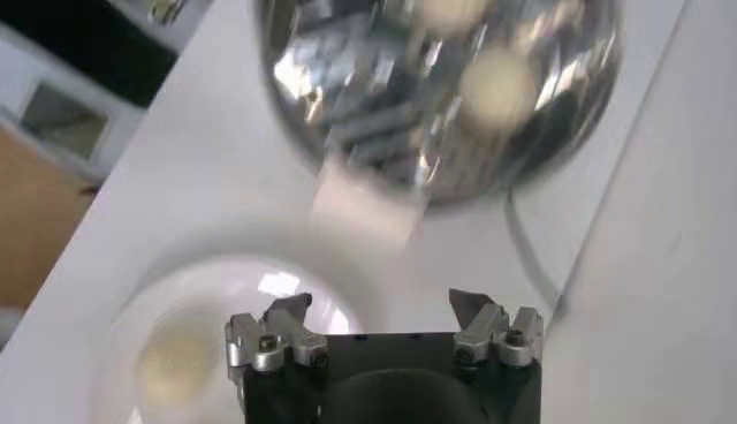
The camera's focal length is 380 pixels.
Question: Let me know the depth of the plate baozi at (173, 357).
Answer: approximately 0.411 metres

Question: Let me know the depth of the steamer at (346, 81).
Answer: approximately 0.348 metres

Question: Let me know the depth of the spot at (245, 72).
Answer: approximately 0.476 metres

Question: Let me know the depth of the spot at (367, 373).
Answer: approximately 0.146 metres

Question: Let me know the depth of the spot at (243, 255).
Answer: approximately 0.465 metres

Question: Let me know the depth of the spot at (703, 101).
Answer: approximately 0.593 metres

